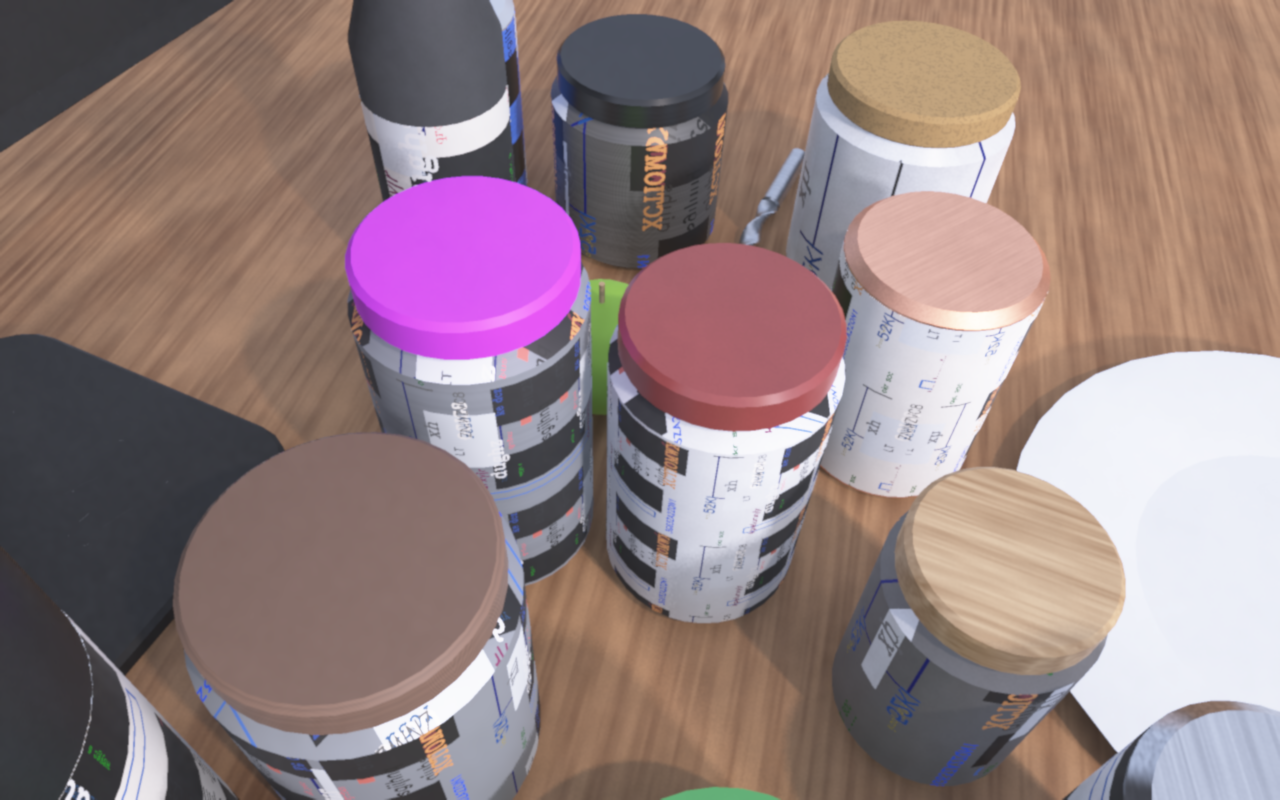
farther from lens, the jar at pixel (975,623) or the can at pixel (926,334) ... can
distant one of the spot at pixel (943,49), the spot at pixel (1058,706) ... spot at pixel (943,49)
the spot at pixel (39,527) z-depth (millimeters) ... 368
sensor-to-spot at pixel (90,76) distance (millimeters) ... 335
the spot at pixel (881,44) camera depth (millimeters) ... 416
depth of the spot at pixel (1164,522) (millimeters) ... 393
